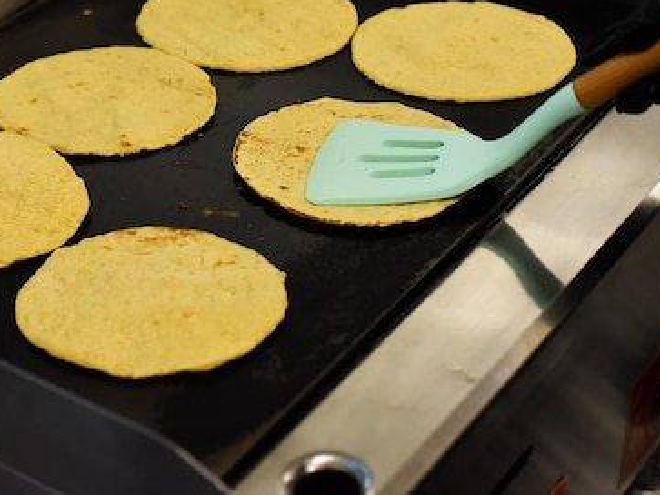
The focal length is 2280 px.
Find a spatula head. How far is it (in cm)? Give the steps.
Pixel: (399, 164)
Endpoints: (310, 170), (511, 161)
Span in pixels = √((511 - 310)² + (170 - 161)²) = 201 px
Actual span ≈ 10.4 cm
Depth = focal length · actual span / span in pixels = 2280 · 10.4 / 201 = 118.0 cm
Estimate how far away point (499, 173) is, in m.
1.171
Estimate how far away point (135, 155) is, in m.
1.208
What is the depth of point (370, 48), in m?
1.295
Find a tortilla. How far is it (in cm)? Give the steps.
Pixel: (153, 303)
Endpoints: (15, 306), (284, 295)
Span in pixels = √((284 - 15)² + (306 - 295)²) = 269 px
Actual span ≈ 12.9 cm
Depth = focal length · actual span / span in pixels = 2280 · 12.9 / 269 = 109.3 cm
